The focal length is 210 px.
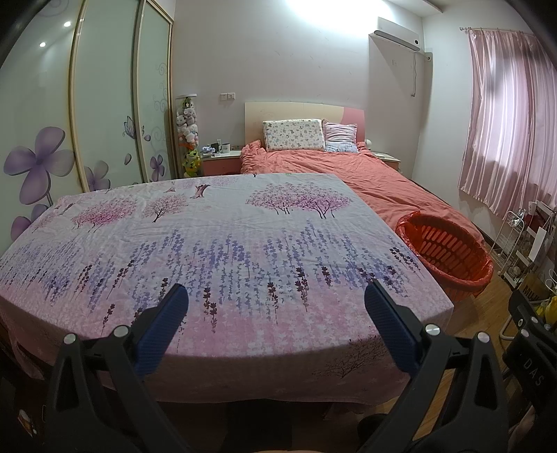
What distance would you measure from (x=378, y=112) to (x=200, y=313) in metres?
3.054

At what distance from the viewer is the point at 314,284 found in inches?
11.19

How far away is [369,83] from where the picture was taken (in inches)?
83.80

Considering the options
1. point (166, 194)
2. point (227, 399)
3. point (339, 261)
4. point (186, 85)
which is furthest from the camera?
point (186, 85)

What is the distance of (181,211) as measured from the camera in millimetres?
457

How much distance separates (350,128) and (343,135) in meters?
0.156

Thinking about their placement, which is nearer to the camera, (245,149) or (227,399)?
(227,399)

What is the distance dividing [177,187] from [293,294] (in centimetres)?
50.5

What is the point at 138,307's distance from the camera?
0.737ft

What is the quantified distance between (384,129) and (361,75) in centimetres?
82.8

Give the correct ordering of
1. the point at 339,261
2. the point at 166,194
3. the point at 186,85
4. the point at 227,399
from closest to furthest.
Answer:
1. the point at 227,399
2. the point at 339,261
3. the point at 166,194
4. the point at 186,85

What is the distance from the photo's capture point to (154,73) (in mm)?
1390

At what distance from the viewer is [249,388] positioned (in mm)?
198

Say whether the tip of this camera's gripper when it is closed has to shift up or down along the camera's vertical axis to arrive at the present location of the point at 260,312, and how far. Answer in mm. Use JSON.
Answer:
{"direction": "down", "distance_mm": 66}

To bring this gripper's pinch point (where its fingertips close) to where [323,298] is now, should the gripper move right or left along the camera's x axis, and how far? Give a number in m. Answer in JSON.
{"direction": "right", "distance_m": 0.059}

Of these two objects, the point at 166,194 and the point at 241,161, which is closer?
the point at 166,194

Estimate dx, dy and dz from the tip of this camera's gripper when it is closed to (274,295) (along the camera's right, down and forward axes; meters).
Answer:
(-0.005, 0.051, 0.134)

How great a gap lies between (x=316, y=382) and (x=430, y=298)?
0.661 feet

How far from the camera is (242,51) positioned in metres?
1.773

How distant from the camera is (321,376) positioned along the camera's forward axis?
0.206 m

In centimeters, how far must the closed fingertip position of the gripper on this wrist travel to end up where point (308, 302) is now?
14.3

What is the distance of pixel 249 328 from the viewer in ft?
0.725

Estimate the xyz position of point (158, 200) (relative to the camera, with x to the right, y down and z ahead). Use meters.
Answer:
(-0.326, -0.077, 0.513)

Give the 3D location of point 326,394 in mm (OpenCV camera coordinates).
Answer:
(65, 224, 220)

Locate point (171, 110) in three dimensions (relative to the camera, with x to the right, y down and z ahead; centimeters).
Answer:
(-121.7, -133.8, 193.4)

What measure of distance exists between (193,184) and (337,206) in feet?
1.396

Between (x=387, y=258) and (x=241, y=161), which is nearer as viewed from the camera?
(x=387, y=258)
